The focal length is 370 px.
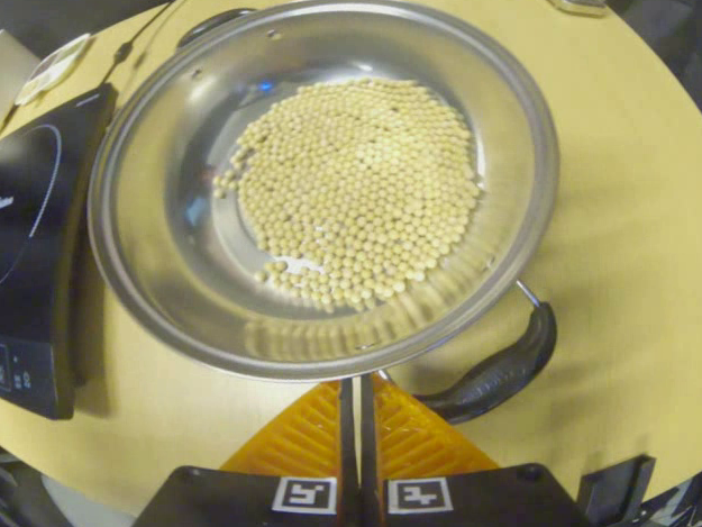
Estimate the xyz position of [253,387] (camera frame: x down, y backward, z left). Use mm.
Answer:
(82, -192, 56)

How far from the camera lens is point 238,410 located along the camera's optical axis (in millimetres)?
189

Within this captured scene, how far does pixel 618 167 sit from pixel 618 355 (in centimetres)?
14.7

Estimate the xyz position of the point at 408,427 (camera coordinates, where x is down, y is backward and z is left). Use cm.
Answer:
(6.1, -10.4, -1.8)

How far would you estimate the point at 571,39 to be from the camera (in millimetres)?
235

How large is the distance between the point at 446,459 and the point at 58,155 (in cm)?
32.8

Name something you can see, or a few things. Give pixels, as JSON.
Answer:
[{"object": "pot", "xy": [321, 181]}]

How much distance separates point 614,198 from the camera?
191mm

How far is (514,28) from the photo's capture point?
0.808ft

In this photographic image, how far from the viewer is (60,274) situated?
0.184 metres

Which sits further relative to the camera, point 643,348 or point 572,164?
point 572,164

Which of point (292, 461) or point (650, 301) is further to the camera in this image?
point (650, 301)

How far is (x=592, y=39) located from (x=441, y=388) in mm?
385

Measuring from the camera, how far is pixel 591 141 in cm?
20.5

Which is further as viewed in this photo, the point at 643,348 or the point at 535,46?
the point at 535,46

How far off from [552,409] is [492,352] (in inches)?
2.16

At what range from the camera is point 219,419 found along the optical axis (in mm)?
189

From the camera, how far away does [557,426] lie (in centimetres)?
15.9
